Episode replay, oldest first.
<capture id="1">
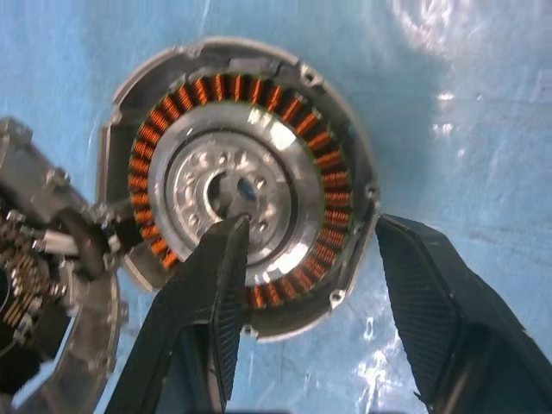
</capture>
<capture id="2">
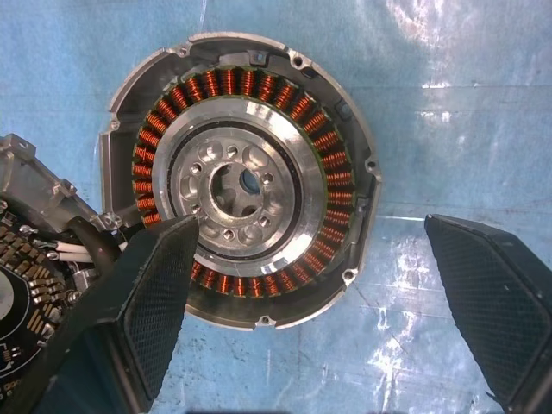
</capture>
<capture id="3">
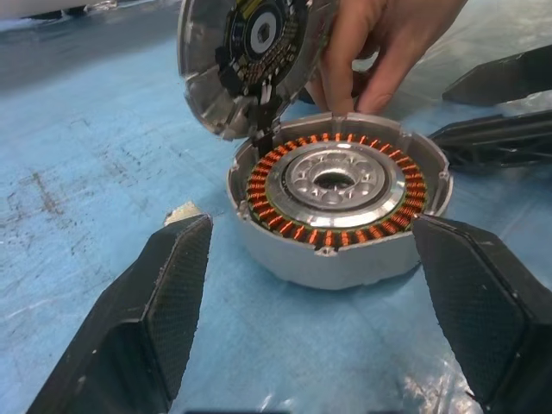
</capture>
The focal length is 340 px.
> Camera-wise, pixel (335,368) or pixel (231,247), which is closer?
Pixel (335,368)
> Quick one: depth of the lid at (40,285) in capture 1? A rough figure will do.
Around 104 millimeters
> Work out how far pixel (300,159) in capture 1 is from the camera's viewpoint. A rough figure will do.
Around 109 millimeters
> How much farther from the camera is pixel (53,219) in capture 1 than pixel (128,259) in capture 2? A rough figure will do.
38 millimeters
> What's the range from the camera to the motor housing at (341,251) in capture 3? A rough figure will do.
Around 115 millimeters
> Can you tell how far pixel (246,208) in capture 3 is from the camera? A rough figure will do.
Around 140 millimeters
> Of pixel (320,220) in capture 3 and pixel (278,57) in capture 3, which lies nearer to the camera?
Pixel (320,220) in capture 3
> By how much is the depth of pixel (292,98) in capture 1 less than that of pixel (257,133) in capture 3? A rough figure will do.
57 millimeters
